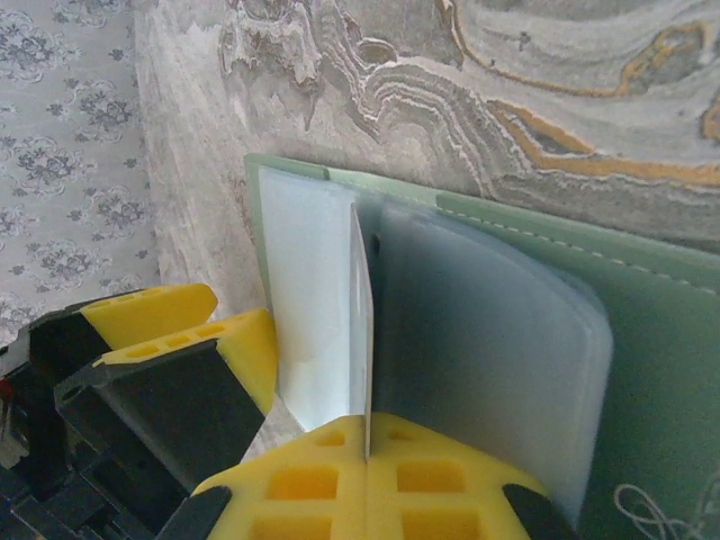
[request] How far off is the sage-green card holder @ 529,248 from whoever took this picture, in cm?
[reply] 7.6 cm
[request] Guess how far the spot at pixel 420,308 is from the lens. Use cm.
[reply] 10.2 cm
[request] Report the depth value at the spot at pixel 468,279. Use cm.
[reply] 8.8 cm
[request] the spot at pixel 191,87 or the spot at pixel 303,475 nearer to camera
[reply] the spot at pixel 303,475
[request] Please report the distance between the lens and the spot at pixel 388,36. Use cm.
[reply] 9.9 cm
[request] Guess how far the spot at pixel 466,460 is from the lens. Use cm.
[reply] 7.0 cm
